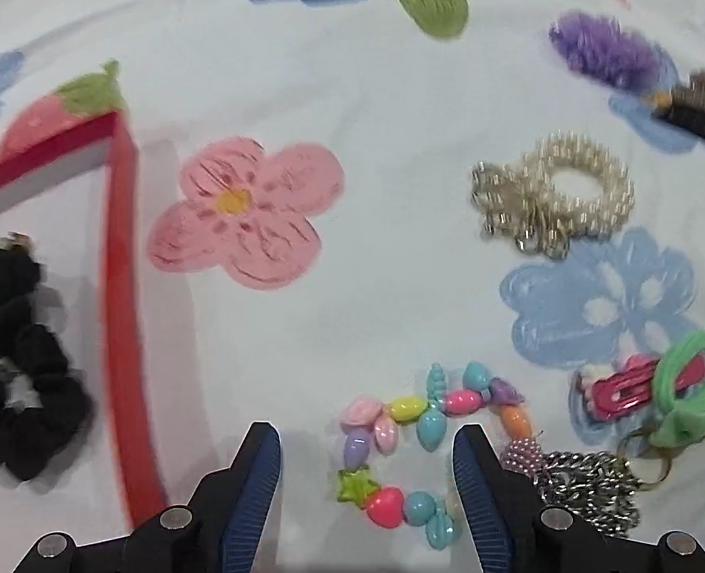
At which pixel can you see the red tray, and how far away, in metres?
(123, 281), 0.141 metres

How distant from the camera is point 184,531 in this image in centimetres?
6.8

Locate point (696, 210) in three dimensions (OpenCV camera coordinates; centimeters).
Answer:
(18.4, -4.6, 18.3)

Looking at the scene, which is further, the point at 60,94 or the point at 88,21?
the point at 88,21

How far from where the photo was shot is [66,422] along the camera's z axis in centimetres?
11.7

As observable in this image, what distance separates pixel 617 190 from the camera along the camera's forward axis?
0.18 meters

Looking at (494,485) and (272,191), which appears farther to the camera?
(272,191)

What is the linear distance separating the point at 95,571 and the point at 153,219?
141mm

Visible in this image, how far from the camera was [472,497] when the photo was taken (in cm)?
9.3

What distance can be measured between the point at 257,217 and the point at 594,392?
0.462ft

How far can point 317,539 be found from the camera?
0.368 feet

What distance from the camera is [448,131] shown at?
0.635 ft

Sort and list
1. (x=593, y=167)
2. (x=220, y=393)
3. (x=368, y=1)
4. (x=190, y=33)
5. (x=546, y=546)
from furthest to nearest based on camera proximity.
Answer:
(x=368, y=1) → (x=190, y=33) → (x=593, y=167) → (x=220, y=393) → (x=546, y=546)

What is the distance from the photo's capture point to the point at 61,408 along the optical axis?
4.72 inches

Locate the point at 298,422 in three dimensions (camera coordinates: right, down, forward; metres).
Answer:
(-0.017, 0.041, 0.131)

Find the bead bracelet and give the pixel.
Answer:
(429,453)

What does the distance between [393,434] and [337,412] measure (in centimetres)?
1.9

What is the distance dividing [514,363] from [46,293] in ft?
0.61

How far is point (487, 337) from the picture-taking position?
146 mm
